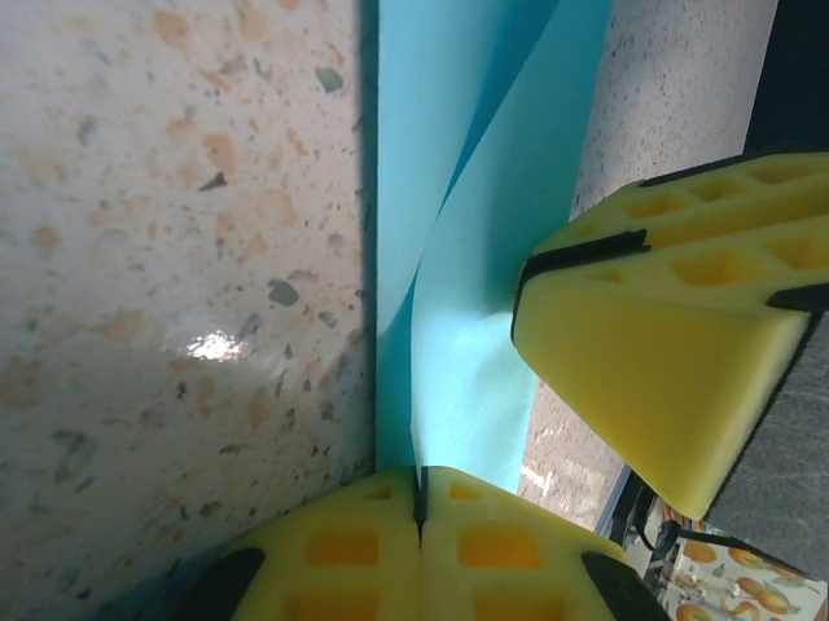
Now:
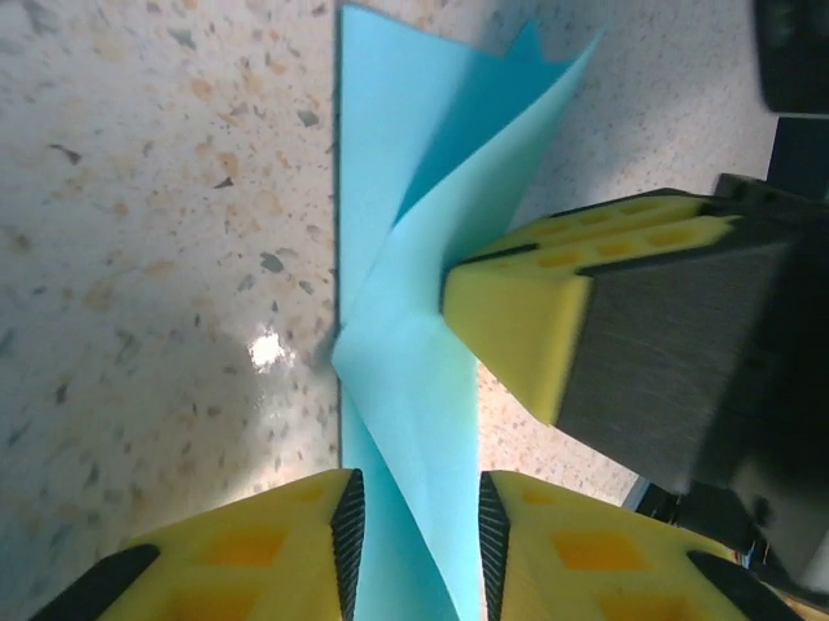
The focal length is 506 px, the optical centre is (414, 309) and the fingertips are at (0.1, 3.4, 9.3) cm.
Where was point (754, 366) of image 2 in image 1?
out of view
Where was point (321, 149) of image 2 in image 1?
[347, 125]
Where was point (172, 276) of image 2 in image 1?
[141, 332]
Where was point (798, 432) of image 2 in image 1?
out of view
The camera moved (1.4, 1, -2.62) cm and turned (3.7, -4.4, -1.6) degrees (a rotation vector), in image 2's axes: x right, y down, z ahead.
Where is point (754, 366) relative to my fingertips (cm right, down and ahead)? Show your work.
Match in image 1: out of view, so can't triangulate
Depth ~ 10.2 cm
Right of the camera = (x - centre x) * depth / focal length = (754 - 414) * 10.2 / 506 = 6.9 cm
Down from the camera = (y - centre y) * depth / focal length = (366 - 309) * 10.2 / 506 = 1.1 cm
Offset = (right, down, depth) - fingertips = (6.9, 1.1, 10.2) - (0.1, 3.4, 9.3) = (6.8, -2.3, 0.9) cm
Between the fingers? no
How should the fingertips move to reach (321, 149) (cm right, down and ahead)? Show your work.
Match in image 1: (347, 125)
Lens distortion: small
Without the rotation = (347, 125) rotated by (-3.7, 4.4, 1.6) degrees = (392, 161)
Shift in x = 392 - 321 = 71 px
Pixels from centre = 392 - 414 = -22 px
Depth = (focal length * move right - pixels from centre * move ahead) / shift = (506 * 1.4 - (-22) * (-2.62)) / 71 = (708.4 - 57.64) / 71 = 650.76 / 71 = 9.2 cm
Right of the camera = (x - centre x) * depth / focal length = (321 - 414) * 9.2 / 506 = -1.7 cm
Down from the camera = (y - centre y) * depth / focal length = (149 - 309) * 9.2 / 506 = -2.9 cm
Offset = (right, down, depth) - fingertips = (-1.7, -2.9, 9.2) - (0.1, 3.4, 9.3) = (-1.8, -6.3, -0.1) cm
Between the fingers? no
